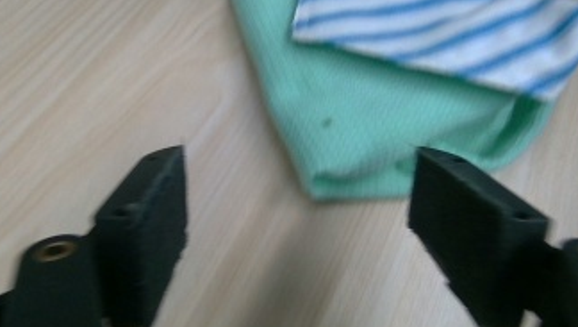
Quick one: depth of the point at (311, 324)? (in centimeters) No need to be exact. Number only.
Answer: 13
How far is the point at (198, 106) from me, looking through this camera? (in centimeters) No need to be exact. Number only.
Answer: 16
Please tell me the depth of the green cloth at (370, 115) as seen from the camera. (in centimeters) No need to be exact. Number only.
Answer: 15
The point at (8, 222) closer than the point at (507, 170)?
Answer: Yes.
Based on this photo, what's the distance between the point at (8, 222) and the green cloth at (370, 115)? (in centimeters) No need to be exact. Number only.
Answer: 14
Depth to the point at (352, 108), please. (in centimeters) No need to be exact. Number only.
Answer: 15
